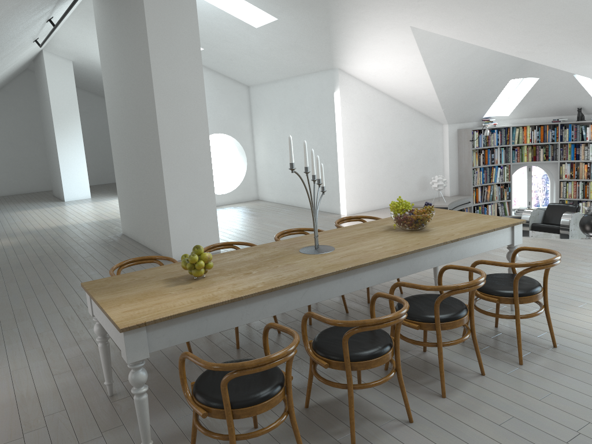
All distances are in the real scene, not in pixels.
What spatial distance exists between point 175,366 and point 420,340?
1891 mm

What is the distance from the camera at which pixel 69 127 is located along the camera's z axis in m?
14.3

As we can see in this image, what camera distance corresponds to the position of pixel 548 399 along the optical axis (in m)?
3.07

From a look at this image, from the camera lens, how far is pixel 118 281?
3.36 m

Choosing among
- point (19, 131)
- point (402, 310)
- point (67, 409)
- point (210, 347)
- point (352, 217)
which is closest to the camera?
point (402, 310)

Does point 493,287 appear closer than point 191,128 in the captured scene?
Yes

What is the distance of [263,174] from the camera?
11.8 metres

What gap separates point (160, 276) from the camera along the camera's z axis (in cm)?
341

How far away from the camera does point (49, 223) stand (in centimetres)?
1086

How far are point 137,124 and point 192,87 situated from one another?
1.12 m

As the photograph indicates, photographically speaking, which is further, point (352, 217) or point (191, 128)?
point (191, 128)

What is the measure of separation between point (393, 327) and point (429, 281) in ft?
6.60

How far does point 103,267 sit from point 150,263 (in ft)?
2.01

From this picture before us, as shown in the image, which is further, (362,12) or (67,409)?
(362,12)

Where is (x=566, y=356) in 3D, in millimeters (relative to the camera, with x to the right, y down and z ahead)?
(1886, 1045, 3576)

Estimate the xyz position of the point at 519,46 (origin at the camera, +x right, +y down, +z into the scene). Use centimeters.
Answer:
(278, -199, 638)

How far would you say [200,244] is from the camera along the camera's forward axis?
7131 mm

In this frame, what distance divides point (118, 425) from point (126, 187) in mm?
5803

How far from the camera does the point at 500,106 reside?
10.6 m

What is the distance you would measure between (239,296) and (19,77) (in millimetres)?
17408

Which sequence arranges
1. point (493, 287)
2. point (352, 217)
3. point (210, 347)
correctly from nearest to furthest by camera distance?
point (493, 287)
point (210, 347)
point (352, 217)

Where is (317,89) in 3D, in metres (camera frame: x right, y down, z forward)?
(0.40, -2.18, 9.51)

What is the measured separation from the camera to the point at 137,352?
2622 mm
